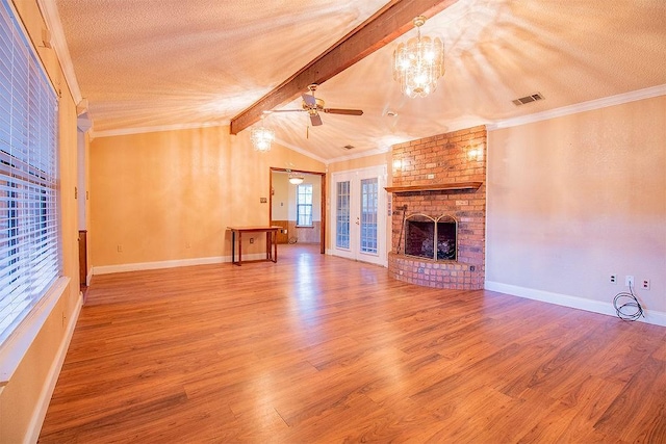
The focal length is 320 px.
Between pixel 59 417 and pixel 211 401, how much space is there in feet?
2.62

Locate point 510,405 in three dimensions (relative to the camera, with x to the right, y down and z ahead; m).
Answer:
(1.08, 1.12, 1.94)

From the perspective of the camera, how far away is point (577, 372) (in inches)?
92.1

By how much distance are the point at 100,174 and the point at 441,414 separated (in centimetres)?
624

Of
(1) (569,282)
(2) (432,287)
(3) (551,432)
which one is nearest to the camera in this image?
(3) (551,432)

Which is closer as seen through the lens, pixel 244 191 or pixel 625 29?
pixel 625 29

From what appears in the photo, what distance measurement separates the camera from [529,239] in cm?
432

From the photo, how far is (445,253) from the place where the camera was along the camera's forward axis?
524 centimetres

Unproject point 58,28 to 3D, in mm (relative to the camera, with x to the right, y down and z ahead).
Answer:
(-1856, -1310, 2158)

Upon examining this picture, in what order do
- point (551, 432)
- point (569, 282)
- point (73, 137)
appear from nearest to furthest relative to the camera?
point (551, 432)
point (73, 137)
point (569, 282)

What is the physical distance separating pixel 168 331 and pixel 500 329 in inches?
127

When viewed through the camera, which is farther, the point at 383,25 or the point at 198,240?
the point at 198,240

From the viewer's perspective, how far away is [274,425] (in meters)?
1.73

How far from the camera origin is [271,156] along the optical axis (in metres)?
7.39

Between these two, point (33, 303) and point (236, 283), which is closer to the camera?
point (33, 303)

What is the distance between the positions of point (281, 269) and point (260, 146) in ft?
7.94

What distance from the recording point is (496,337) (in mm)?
2949

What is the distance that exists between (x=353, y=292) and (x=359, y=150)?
366 centimetres

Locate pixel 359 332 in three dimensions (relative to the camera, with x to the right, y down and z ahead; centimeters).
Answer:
(25, 105, 304)

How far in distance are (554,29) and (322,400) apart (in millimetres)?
3303

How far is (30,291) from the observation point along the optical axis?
174 centimetres

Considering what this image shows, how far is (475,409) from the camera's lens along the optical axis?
190 cm

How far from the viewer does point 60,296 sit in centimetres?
233
